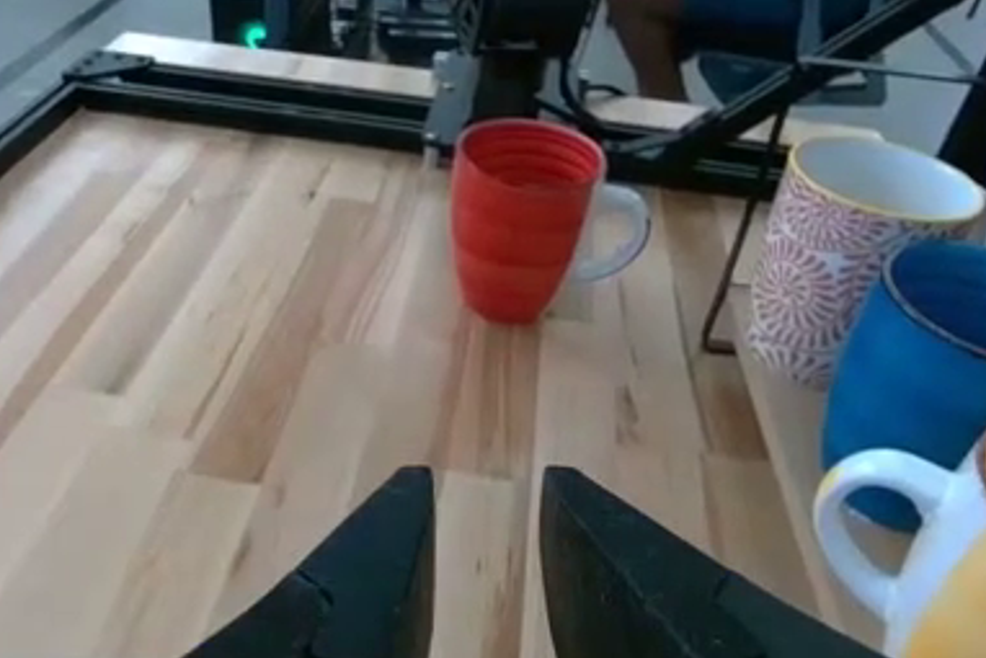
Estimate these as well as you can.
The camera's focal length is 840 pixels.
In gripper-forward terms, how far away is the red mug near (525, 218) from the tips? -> about 36.5 cm
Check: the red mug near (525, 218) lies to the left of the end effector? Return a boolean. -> false
